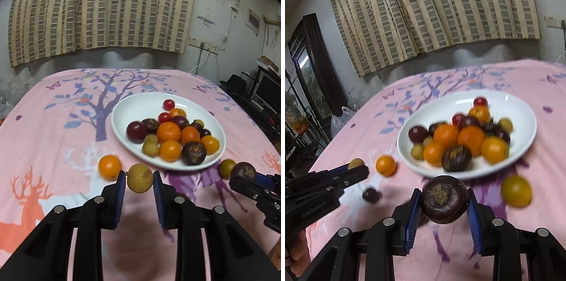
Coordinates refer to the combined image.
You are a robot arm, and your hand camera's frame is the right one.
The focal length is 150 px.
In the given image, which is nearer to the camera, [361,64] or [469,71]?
[469,71]

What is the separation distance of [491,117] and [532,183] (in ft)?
0.555

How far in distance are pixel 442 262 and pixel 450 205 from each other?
0.097m

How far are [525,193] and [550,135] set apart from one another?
0.145 metres

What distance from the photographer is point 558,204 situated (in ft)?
0.396

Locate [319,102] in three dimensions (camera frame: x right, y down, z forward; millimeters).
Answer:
(-1233, -467, 1443)

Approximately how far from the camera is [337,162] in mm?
384

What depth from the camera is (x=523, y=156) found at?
0.200 metres

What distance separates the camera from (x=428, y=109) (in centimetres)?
36.6

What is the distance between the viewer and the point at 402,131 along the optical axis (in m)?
0.313

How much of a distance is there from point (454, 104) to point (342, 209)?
0.342 m

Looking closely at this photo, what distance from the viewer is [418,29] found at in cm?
75.8

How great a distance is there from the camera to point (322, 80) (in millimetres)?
1229

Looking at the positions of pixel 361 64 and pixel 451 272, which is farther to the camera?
pixel 361 64

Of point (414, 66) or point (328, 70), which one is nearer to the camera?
point (414, 66)

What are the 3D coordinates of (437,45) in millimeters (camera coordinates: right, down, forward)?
(55, -592, 825)

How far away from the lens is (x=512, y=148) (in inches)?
8.31
